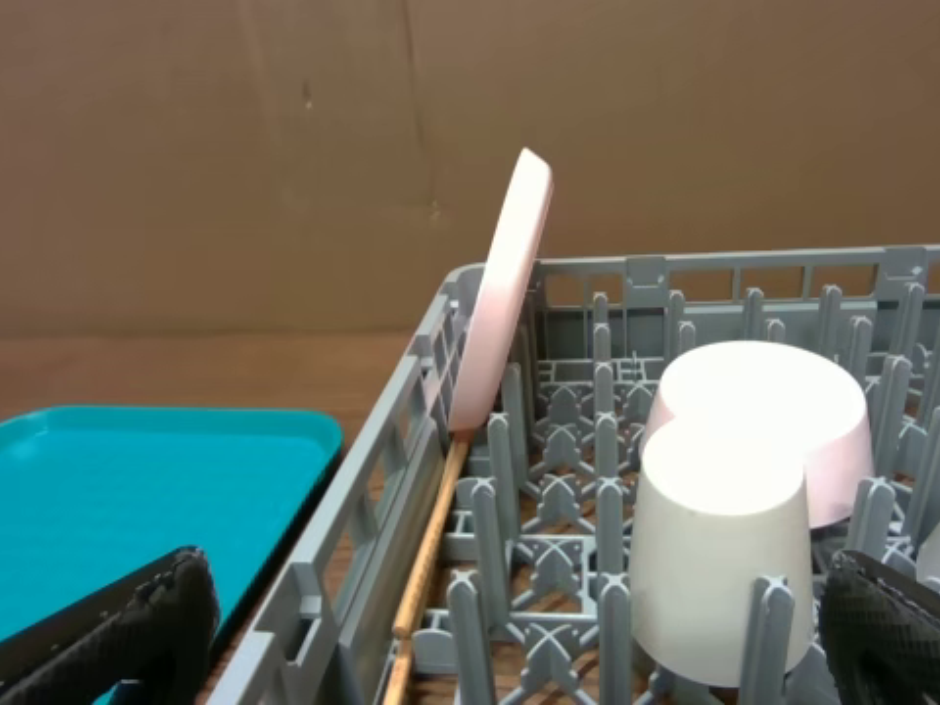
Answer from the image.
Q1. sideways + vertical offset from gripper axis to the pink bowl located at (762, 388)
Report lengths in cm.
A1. right: 12.3; down: 7.9

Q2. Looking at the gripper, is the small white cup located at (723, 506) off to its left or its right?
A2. right

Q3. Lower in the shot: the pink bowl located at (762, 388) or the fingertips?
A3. the fingertips

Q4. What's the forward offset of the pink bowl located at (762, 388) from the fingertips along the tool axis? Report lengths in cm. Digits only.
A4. 21.1

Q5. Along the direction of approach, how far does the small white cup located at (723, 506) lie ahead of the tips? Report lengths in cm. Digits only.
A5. 10.3

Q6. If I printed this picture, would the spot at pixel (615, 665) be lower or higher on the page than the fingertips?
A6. lower

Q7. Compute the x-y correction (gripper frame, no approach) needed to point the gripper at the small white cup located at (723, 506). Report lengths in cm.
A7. right: 7.0; down: 6.7

